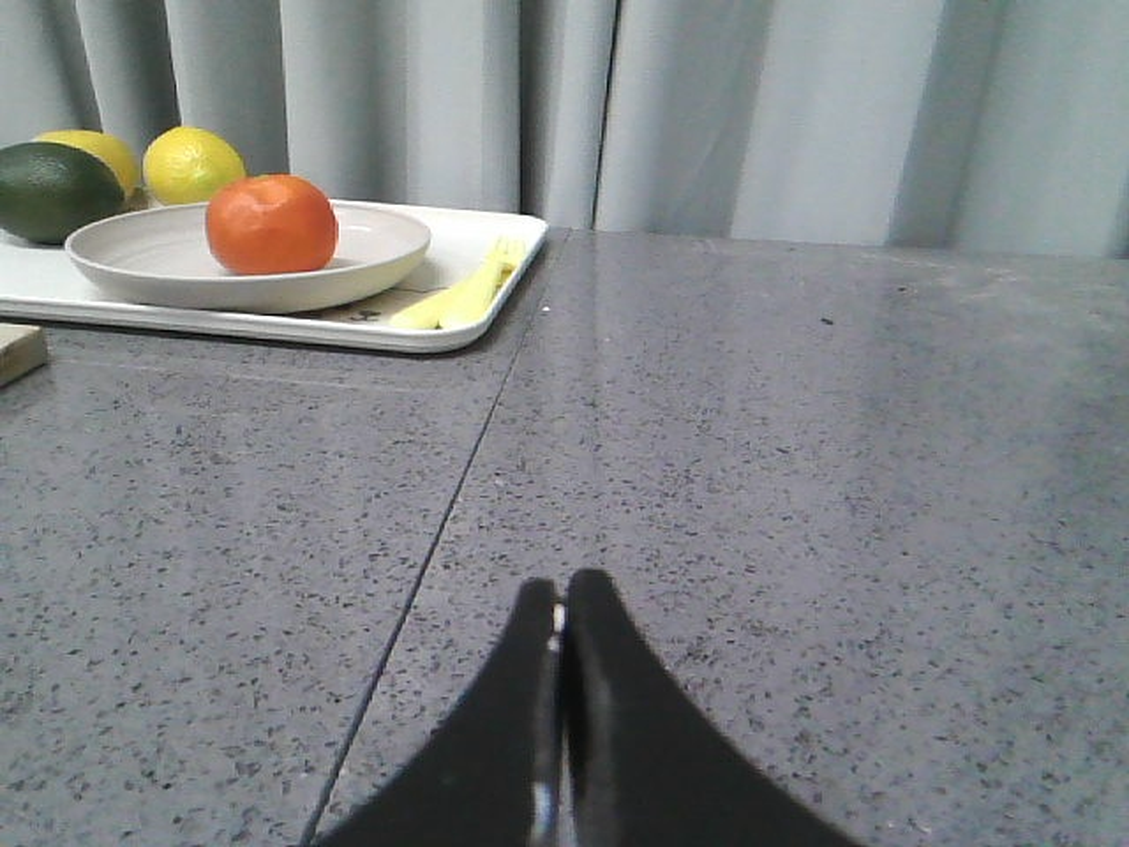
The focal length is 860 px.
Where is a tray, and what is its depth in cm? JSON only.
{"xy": [468, 228], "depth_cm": 64.6}
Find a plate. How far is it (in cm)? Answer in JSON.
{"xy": [147, 256], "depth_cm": 53.2}
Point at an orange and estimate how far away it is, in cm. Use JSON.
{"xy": [272, 224], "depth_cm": 47.2}
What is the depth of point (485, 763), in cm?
7.2
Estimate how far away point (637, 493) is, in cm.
30.6
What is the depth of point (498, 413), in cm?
36.1
